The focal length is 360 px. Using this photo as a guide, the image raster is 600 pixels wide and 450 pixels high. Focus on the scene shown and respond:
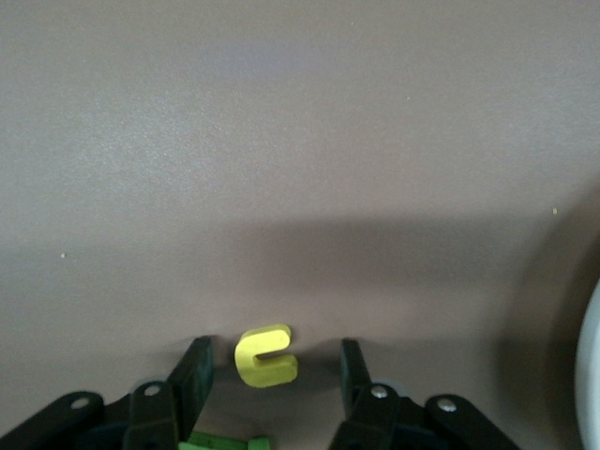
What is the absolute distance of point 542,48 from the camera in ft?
0.48

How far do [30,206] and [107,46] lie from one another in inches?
2.95

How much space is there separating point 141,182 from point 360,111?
96 millimetres

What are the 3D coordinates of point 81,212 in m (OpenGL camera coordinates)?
(-0.094, 0.006, -0.153)

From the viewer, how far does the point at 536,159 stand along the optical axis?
149 mm

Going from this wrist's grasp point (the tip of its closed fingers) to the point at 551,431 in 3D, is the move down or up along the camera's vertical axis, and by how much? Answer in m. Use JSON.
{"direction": "down", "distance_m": 0.029}

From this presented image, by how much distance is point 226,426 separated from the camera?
0.16 metres

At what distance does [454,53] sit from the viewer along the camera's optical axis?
14.6 centimetres

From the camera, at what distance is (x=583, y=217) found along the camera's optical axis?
0.15m

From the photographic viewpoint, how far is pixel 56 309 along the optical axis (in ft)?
0.51

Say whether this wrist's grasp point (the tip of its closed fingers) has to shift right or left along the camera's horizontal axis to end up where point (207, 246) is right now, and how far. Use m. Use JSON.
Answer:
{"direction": "left", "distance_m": 0.029}

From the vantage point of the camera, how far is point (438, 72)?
147mm

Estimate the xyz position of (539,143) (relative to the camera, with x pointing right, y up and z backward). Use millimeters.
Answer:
(98, 34, -148)

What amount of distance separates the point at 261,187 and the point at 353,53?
0.07 m

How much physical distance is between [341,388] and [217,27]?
0.16m

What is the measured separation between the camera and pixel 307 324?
15.5 cm

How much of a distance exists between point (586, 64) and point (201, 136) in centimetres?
15.9

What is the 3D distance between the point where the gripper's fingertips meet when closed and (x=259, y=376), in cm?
1.7

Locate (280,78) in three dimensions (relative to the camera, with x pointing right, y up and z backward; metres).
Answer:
(-0.009, 0.061, -0.148)

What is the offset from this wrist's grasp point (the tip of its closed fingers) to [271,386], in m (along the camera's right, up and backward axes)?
(-0.003, -0.010, 0.006)

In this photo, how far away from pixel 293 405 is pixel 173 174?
112 mm

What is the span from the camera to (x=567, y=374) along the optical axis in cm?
15.3
